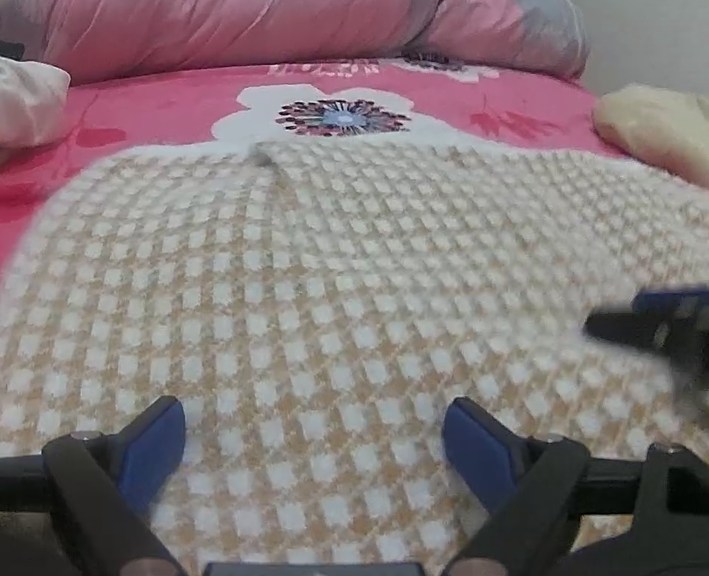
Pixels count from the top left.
How much more distant than the surface at (707, 317) is the surface at (511, 310)? Give it in centimeters.
3.9
Out of the surface at (125, 392) and the surface at (230, 323), which one is the farther away?
surface at (230, 323)
What's the camera depth reading for the surface at (138, 3)? Give it in centimeters.
53.5
Estimate the camera's range to the surface at (505, 174). Give it in centimeters.
30.7
Depth of the surface at (608, 549) from the viewer? Give it in centimeters.
6.2
